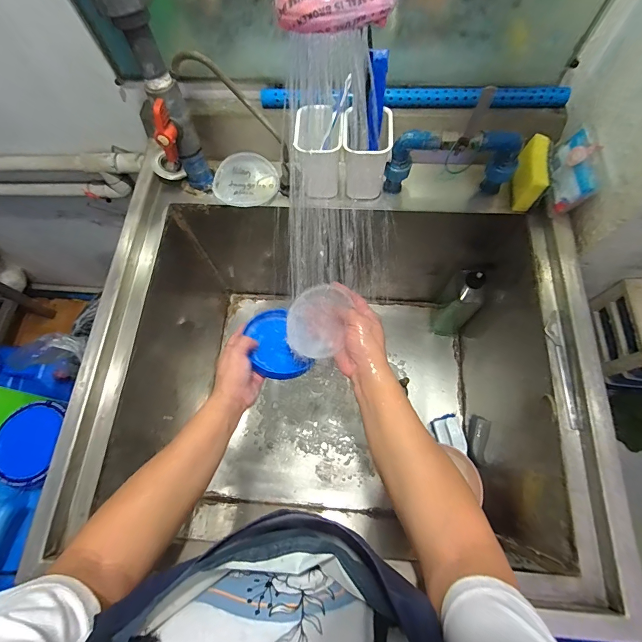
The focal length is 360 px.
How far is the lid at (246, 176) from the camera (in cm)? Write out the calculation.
Edge pixels: (212, 181), (280, 181)
Physical span ≈ 11.8 cm
Span in the image = 280 − 212 = 68 px
Distance from the camera = focal length × physical span / span in the image = 360 × 11.8 / 68 = 62.5 cm
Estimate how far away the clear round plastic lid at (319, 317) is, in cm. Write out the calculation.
Edge pixels: (320, 284), (320, 359)
Physical span ≈ 10.8 cm
Span in the image = 359 − 284 = 75 px
Distance from the camera = focal length × physical span / span in the image = 360 × 10.8 / 75 = 51.8 cm
